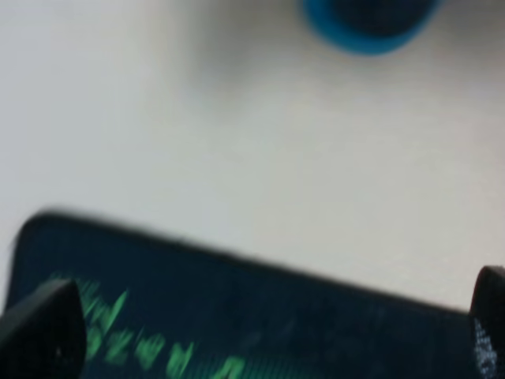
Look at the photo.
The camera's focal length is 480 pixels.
relative position of the navy notebook wrt fingertips in gripper coords
Answer in cm.

4.2 left, then 6.9 down, then 9.2 forward

